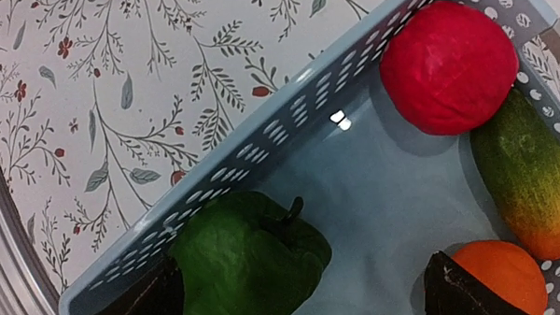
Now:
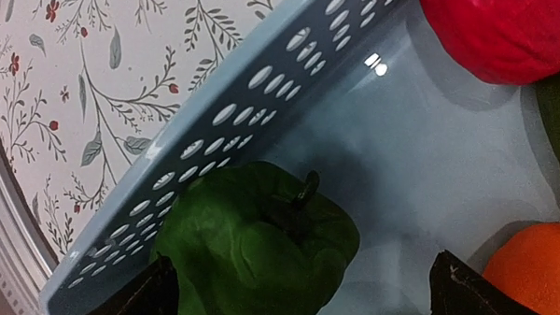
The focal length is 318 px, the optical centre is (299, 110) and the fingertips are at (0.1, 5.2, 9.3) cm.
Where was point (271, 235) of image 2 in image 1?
[270, 239]
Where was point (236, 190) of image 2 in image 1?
[242, 207]
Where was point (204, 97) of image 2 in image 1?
[236, 140]
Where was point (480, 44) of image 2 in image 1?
[421, 107]
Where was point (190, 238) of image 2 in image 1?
[209, 242]
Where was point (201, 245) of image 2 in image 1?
[217, 247]
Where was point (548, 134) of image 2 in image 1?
[480, 172]
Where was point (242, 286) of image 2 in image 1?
[249, 275]
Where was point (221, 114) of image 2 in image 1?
[242, 150]
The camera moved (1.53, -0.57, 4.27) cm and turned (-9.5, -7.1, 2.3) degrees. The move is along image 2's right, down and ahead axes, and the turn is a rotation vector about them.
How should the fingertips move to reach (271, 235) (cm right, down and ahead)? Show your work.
In image 1: (270, 239)
Lens distortion: small
Without the rotation = (270, 239) rotated by (9.5, 7.1, -2.3) degrees = (314, 181)
Shift in y = 181 - 235 = -54 px
Pixels from centre = 181 - 110 = 71 px
Depth = (focal length × move down - pixels from centre × move ahead) / shift = (318 × (-0.57) - 71 × 4.27) / (-54) = (-181.26 - 303.17) / (-54) = -484.43 / (-54) = 9.0 cm
Right of the camera ≈ -0.8 cm
Down from the camera ≈ 3.7 cm
Offset = (right, down, depth) - fingertips = (-0.8, 3.7, 9.0) - (0.1, 5.2, 9.3) = (-0.9, -1.5, -0.3) cm
Is that point where the fingertips would close? maybe
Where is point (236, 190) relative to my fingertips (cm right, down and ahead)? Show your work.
In image 1: (242, 207)
Lens distortion: small
Without the rotation = (242, 207) rotated by (9.5, 7.1, -2.3) degrees = (286, 152)
Shift in x = 286 - 236 = 50 px
Pixels from centre = 286 - 299 = -13 px
Depth = (focal length × move right - pixels from centre × move ahead) / shift = (318 × 1.53 - (-13) × 4.27) / 50 = (486.54 - (-55.51)) / 50 = 542.05 / 50 = 10.8 cm
Right of the camera = (x - centre x) × depth / focal length = (236 - 299) × 10.8 / 318 = -2.1 cm
Down from the camera = (y - centre y) × depth / focal length = (190 - 110) × 10.8 / 318 = 2.7 cm
Offset = (right, down, depth) - fingertips = (-2.1, 2.7, 10.8) - (0.1, 5.2, 9.3) = (-2.2, -2.5, 1.5) cm
Is that point where the fingertips would close? no
